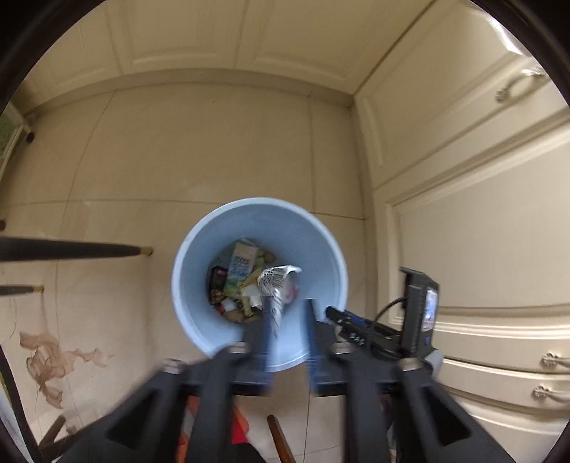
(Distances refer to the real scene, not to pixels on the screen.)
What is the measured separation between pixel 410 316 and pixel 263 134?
2.023 ft

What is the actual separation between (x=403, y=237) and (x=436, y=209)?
0.133m

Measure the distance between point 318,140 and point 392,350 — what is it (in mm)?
644

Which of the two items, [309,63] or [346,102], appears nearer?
[309,63]

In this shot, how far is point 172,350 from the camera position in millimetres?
473

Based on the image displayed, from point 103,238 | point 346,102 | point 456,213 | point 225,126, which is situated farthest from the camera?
point 346,102

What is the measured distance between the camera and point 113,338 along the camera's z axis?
1.414 feet

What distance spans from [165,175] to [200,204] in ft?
0.451

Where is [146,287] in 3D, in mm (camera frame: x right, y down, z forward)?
(-344, 93, 480)

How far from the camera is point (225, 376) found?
70mm

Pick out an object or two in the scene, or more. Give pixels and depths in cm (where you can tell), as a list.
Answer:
- round pale-blue plastic waste bin (321, 249)
- milk carton (242, 264): 48.9 cm
- crumpled silver foil wrapper (274, 285)

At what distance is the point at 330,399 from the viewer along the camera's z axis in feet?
1.805

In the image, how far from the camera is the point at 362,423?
48 mm

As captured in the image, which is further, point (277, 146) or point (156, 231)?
point (277, 146)

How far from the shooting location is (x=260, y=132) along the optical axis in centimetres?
61.6

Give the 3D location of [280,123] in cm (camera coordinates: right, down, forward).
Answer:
(-1.9, -40.0, 63.8)

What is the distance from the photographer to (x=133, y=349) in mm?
443

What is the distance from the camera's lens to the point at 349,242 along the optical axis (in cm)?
63.3
